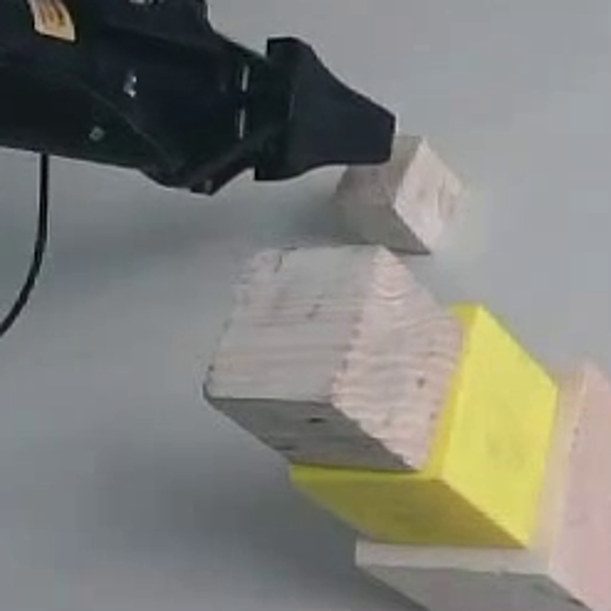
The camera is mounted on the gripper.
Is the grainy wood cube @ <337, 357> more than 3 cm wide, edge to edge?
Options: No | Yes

Yes

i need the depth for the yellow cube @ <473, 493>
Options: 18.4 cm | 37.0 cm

37.0 cm

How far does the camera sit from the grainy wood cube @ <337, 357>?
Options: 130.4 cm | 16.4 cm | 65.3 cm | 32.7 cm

32.7 cm

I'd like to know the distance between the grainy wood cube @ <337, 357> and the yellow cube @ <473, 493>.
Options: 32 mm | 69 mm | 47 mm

69 mm

